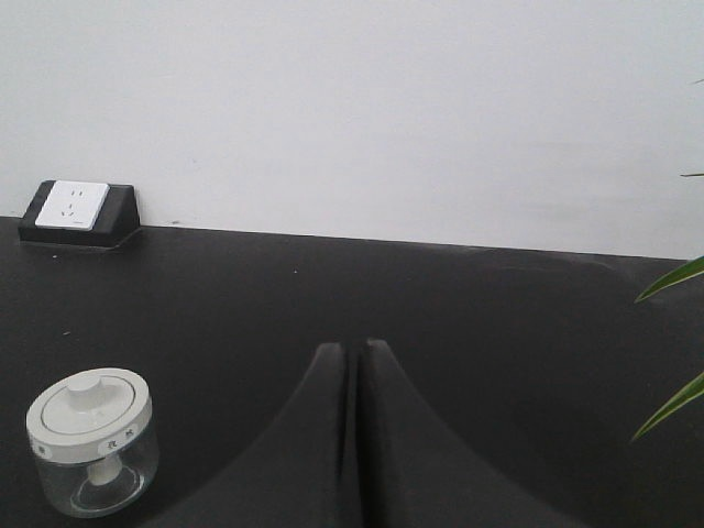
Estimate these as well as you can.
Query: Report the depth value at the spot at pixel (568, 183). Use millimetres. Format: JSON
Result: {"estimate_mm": 794}
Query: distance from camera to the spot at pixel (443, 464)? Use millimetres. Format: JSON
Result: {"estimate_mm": 73}
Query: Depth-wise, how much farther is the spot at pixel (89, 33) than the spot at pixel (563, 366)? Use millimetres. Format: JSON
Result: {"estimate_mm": 174}
